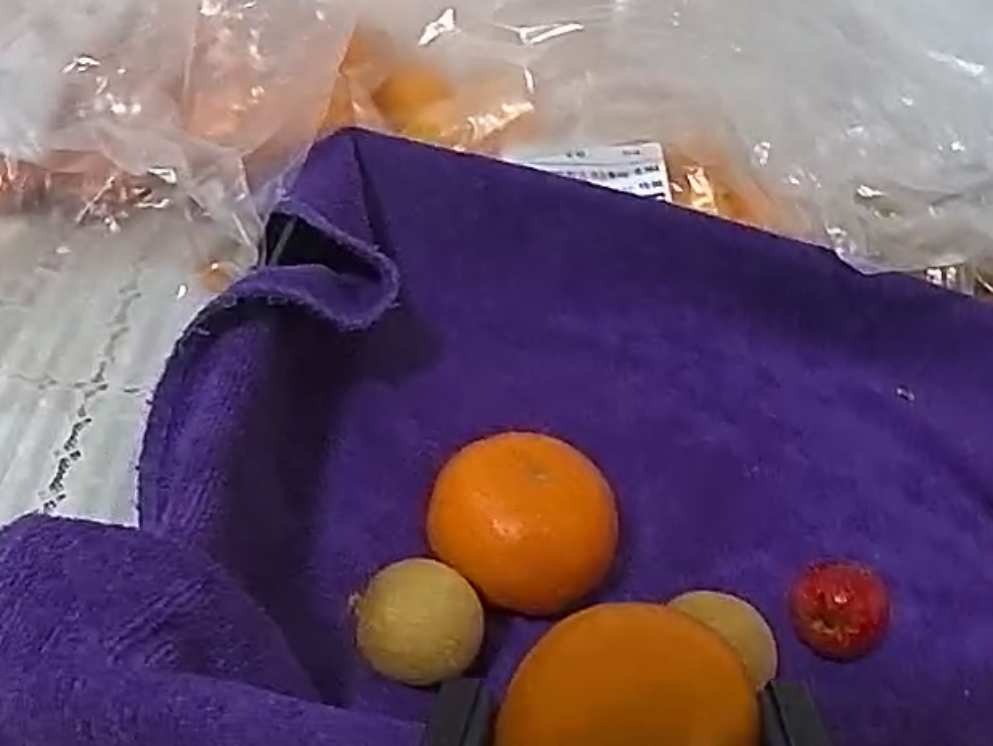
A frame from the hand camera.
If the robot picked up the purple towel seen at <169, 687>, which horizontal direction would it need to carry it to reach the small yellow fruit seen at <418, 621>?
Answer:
right
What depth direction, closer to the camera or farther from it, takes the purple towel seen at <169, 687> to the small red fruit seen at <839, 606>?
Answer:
farther
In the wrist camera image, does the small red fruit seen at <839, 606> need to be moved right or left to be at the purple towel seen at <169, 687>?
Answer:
left
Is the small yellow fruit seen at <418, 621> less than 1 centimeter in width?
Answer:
no
